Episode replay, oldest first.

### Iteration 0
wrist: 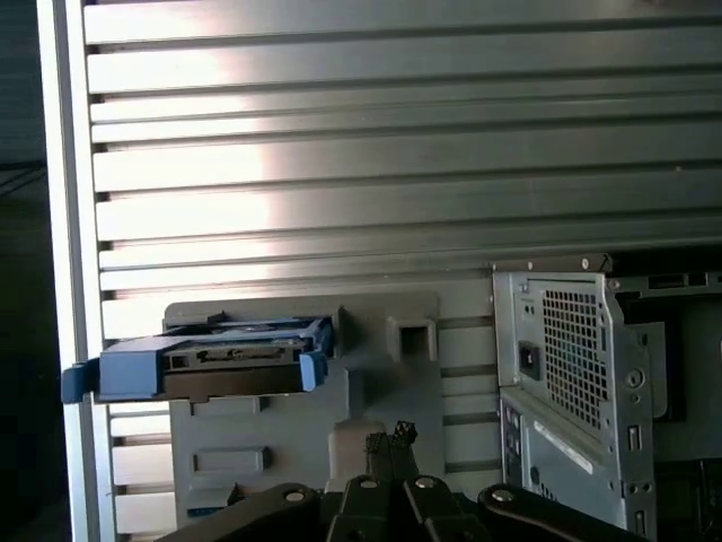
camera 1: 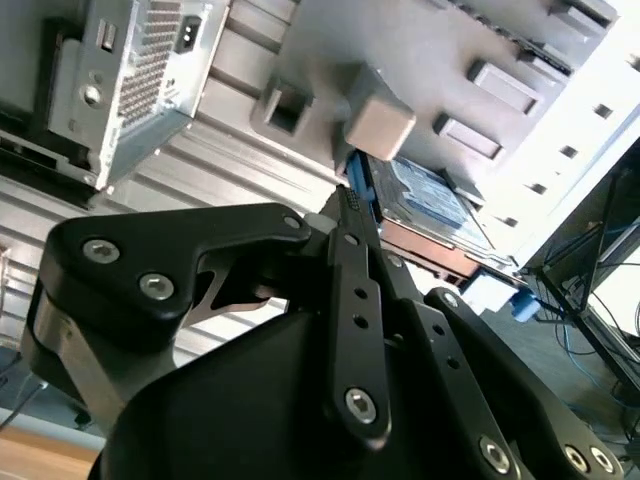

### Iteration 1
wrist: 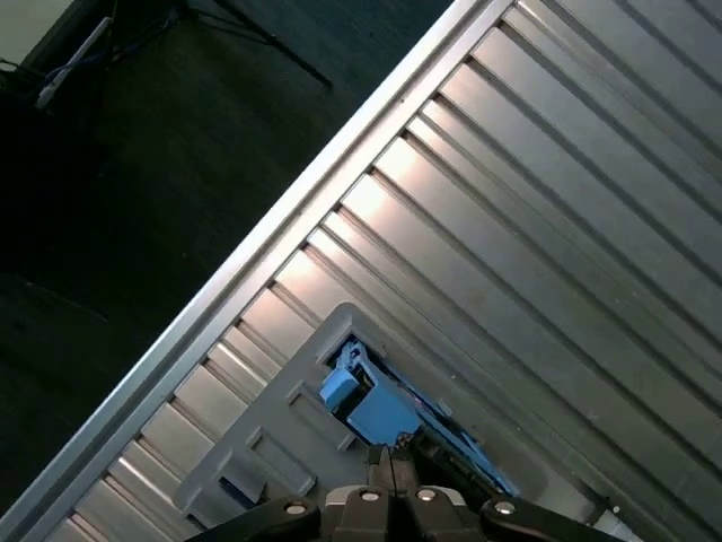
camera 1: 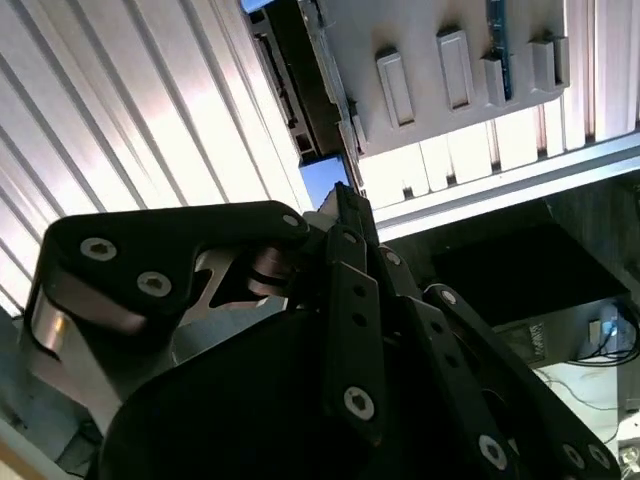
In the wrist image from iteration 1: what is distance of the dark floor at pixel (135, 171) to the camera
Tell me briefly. Around 116.5 cm.
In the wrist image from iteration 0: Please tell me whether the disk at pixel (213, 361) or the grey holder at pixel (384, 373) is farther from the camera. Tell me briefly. The grey holder.
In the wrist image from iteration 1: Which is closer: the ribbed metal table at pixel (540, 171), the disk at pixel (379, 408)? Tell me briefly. Going with the disk.
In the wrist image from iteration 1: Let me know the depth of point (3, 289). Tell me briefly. It's about 115.9 cm away.
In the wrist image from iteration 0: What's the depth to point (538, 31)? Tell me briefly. Its depth is about 36.5 cm.
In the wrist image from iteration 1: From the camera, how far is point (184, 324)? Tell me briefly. Estimated at 34.8 cm.
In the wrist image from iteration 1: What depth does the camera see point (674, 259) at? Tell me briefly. About 35.8 cm.
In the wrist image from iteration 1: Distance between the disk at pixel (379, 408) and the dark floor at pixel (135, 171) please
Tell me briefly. 118.9 cm
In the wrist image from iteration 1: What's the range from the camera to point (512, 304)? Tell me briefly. Somewhere near 35.5 cm.
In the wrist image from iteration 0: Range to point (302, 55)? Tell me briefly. Depth: 36.0 cm.
